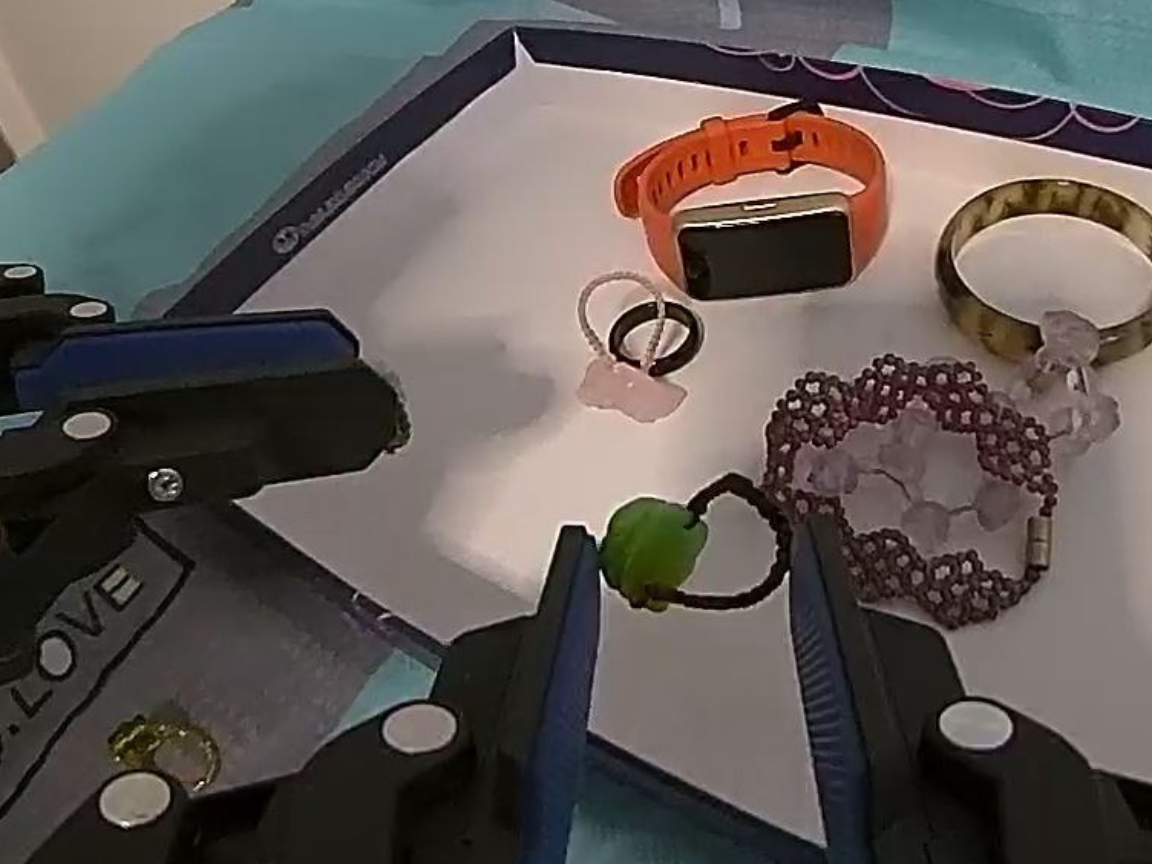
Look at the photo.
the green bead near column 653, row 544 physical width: 13 mm
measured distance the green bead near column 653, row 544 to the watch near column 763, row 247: 112 mm
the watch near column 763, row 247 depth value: 223 mm
